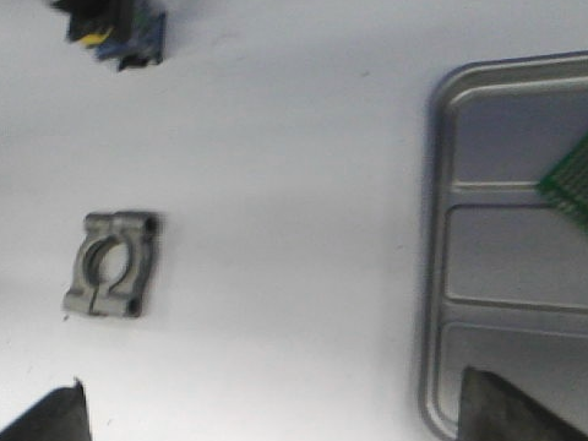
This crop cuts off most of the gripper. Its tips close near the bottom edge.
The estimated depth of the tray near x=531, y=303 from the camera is 215 mm.
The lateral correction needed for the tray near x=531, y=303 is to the right.
